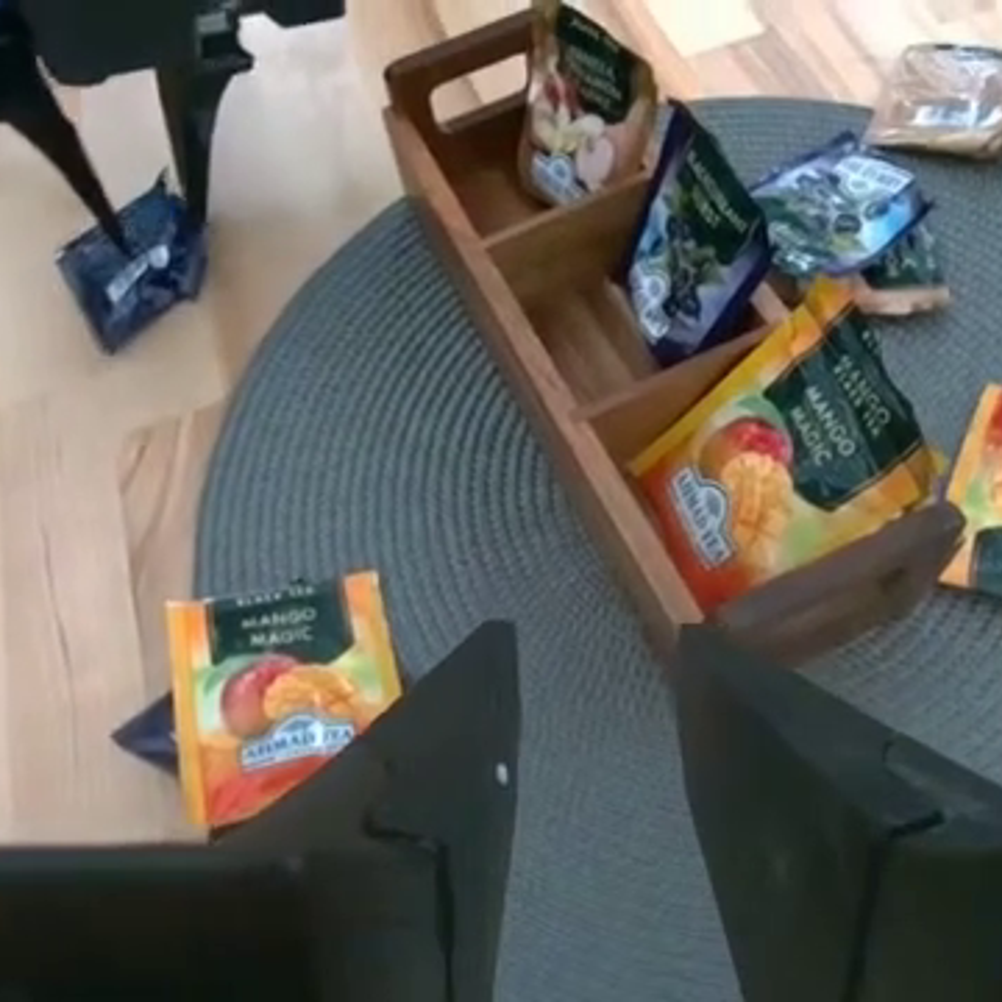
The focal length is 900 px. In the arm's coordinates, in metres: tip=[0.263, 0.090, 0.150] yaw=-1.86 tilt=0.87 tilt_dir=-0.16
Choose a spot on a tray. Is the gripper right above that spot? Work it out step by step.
Tray: pixel (555, 279)
Going straight down, the gripper lands at: (641, 851)
Gap right in the picture ≈ -0.018 m
Gap up in the picture ≈ 0.189 m
Picture right, in the arm's axes = (cos(yaw), sin(yaw)) = (cos(-1.86), sin(-1.86)) = (-0.285, -0.958)
Picture up, in the arm's axes = (-sin(yaw), cos(yaw)) = (0.958, -0.285)
Move = gap right × picture right + gap up × picture up = -0.018 × (-0.285, -0.958) + 0.189 × (0.958, -0.285) = (0.186, -0.037) m
Target = tip + move = (0.263, 0.090) + (0.186, -0.037) = (0.449, 0.053) m
Distance to move = √(0.186² + (-0.037)²) = 0.190 m
Lined up (within 0.02 m)? 0.190 ≥ 0.02, so no
